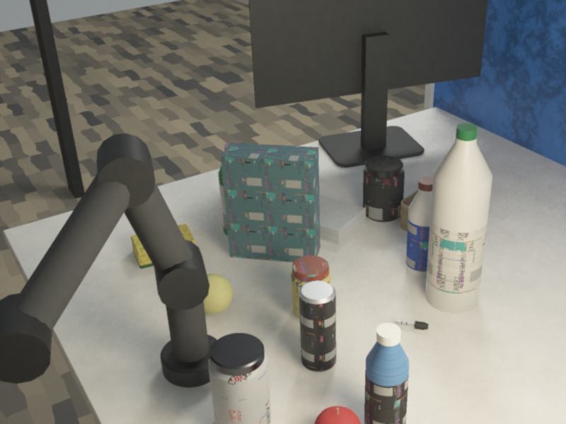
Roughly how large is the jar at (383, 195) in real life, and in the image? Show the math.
Physical size ≈ 13.0 cm
Opposite edges: (383, 155), (383, 221)
Size in the image = 221 − 155 = 66 px
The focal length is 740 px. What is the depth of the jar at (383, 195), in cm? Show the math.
Depth = focal length × physical size / size in the image = 740 × 13.0 / 66 = 145.8 cm
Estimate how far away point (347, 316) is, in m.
1.217
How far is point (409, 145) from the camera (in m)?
1.753
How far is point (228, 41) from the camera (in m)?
4.710
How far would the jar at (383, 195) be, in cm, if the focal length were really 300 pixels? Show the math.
Depth = focal length × physical size / size in the image = 300 × 13.0 / 66 = 59.1 cm
